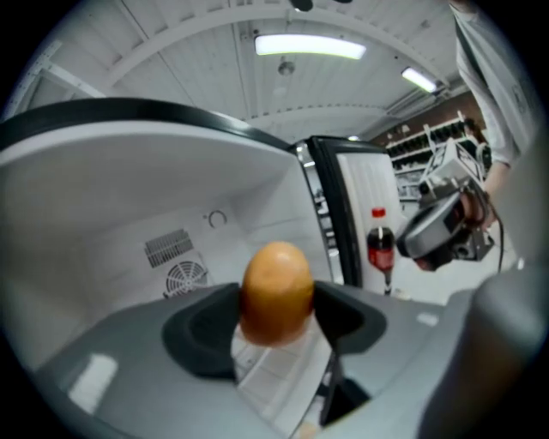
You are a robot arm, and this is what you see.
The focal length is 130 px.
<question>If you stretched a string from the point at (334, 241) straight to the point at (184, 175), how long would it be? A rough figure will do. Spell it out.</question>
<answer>Ten inches.</answer>
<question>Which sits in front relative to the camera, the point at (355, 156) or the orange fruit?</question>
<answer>The orange fruit.</answer>
